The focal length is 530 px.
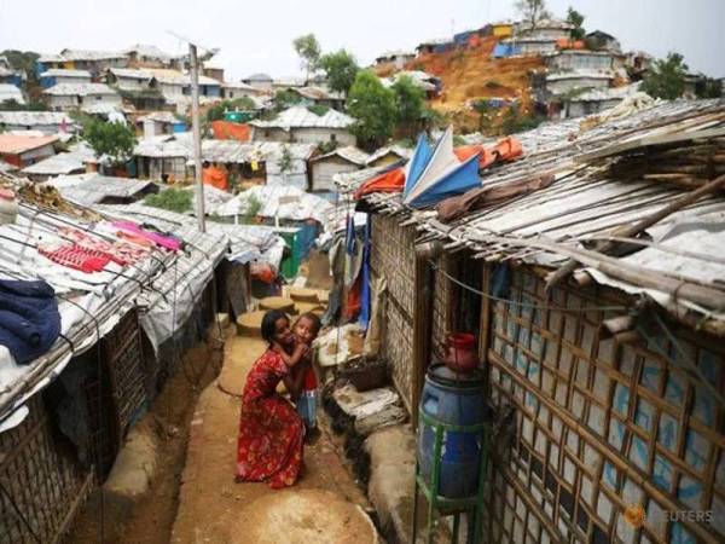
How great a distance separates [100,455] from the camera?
7.35 m

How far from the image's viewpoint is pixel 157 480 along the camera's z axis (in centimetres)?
777

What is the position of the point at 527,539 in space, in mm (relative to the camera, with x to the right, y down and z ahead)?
(1423, 2309, 4598)

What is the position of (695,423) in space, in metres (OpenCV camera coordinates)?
(1.69, 0.77, 2.71)

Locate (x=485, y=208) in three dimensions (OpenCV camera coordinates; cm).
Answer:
(127, -66, 554)

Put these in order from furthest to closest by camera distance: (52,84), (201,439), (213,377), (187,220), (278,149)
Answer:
(52,84), (278,149), (187,220), (213,377), (201,439)

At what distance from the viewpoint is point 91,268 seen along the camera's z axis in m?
6.57

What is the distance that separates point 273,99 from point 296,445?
50.9m

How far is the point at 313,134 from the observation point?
4100cm

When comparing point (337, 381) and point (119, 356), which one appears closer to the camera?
point (119, 356)

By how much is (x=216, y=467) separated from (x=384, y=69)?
72.3 meters

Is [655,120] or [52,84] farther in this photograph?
[52,84]

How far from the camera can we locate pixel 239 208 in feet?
94.1

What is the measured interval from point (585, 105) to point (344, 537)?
42.6 meters

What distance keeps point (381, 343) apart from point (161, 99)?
59384 mm

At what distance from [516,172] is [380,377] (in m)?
4.48

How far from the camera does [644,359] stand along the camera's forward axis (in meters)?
3.07

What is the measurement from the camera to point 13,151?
1590 inches

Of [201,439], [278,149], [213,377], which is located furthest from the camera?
[278,149]

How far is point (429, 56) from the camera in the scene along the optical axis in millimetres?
67938

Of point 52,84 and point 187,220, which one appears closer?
point 187,220

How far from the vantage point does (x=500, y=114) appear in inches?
1863

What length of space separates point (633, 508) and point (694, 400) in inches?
35.9
